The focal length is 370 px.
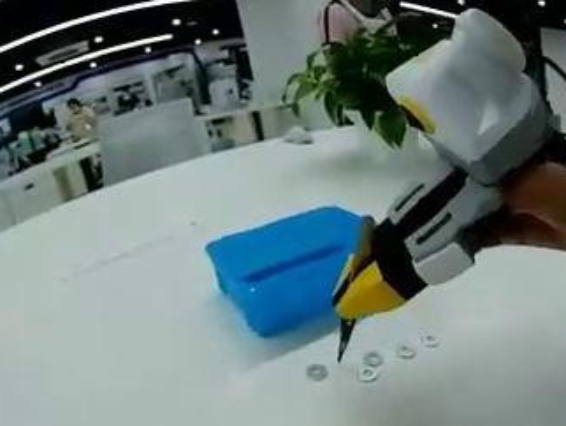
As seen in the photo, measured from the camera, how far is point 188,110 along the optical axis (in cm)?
156.1

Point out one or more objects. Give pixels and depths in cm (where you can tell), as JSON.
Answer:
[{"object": "tweezers", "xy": [343, 338]}, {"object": "washers", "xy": [370, 372], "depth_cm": 26.5}, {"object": "container", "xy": [292, 264]}, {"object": "potted plant", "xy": [359, 69], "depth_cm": 69.0}]

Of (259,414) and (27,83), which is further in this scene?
(27,83)

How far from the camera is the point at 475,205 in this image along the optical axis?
184 mm

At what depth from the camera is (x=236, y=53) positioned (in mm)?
5021

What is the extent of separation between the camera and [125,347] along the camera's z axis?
1.054 ft

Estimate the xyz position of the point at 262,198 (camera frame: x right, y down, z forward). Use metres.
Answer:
(-0.036, -0.027, 0.682)

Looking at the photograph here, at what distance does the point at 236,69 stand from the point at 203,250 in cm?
503.0

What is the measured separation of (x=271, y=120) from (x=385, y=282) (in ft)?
10.025

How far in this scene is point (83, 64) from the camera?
4.197 metres

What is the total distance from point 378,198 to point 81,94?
485.3 cm

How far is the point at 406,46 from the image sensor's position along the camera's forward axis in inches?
26.37

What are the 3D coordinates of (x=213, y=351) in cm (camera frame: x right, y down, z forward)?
(-6.0, 12.1, 30.6)

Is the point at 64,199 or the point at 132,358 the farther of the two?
the point at 64,199

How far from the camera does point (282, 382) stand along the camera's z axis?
0.264m

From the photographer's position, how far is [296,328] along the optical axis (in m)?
0.327

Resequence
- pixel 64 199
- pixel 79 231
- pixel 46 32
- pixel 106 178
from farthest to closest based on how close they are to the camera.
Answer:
1. pixel 46 32
2. pixel 64 199
3. pixel 106 178
4. pixel 79 231

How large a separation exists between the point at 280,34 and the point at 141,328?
2802 mm
